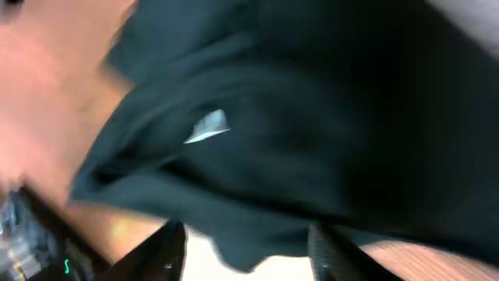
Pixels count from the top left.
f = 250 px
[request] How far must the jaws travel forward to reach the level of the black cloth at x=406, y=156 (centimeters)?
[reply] Something like 5.5 cm.
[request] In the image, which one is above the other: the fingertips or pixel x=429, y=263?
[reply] The fingertips appear above pixel x=429, y=263 in the image.
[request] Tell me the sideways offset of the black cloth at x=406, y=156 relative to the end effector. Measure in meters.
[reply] About 0.091 m to the right, I think.
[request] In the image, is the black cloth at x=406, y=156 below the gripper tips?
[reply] No.
